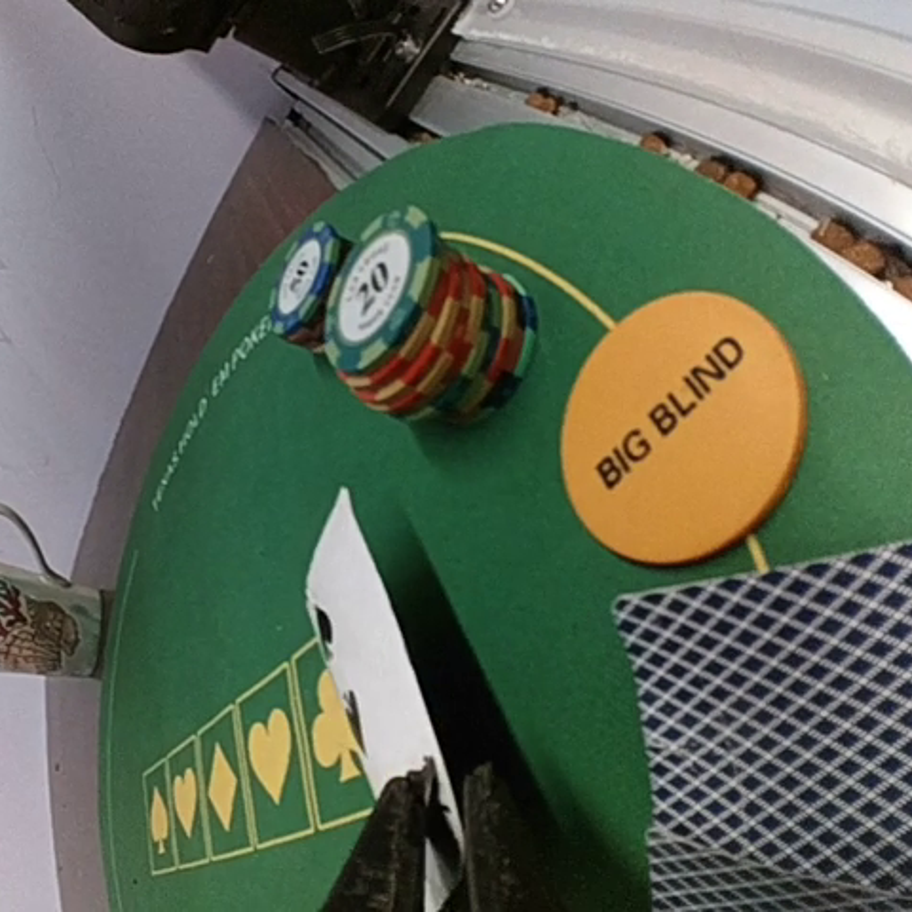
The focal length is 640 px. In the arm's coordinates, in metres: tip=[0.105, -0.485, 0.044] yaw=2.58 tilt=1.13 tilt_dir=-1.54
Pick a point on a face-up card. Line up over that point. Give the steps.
Face-up card: at (360, 658)
Going straight down, the gripper lands at: (551, 791)
Offset right in the image: about -0.034 m
Offset up in the image: about 0.028 m
Image right, in the arm's axes = (cos(yaw), sin(yaw)) = (cos(2.58), sin(2.58)) = (-0.846, 0.533)
Image up, in the arm's axes = (-sin(yaw), cos(yaw)) = (-0.533, -0.846)
Move = offset right * image right + offset up * image up = -0.034 * (-0.846, 0.533) + 0.028 * (-0.533, -0.846) = (0.014, -0.042) m
New position = tip + move = (0.105, -0.485) + (0.014, -0.042) = (0.119, -0.527) m
Distance to move = sqrt(0.014^2 + (-0.042)^2) = 0.044 m
Lined up to begin with (within 0.02 m)? 0.044 >= 0.02, so no
